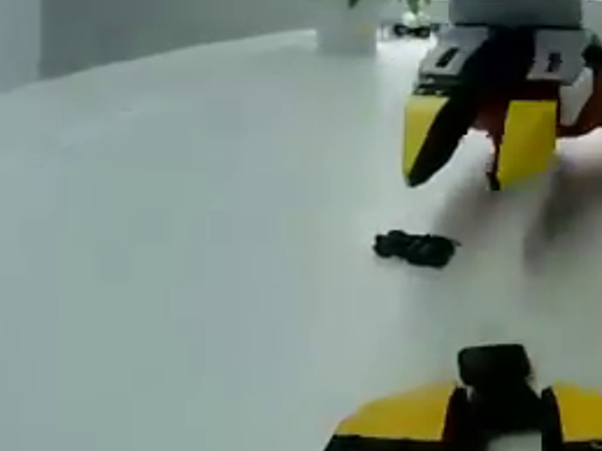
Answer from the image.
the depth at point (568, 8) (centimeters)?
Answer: 21.8 centimeters
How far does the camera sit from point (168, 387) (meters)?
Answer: 0.153 meters
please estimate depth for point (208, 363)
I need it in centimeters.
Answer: 16.3 centimeters
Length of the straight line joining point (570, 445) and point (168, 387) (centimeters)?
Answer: 12.1 centimeters
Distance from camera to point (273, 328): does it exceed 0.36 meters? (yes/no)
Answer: no
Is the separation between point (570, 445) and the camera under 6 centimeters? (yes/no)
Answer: no
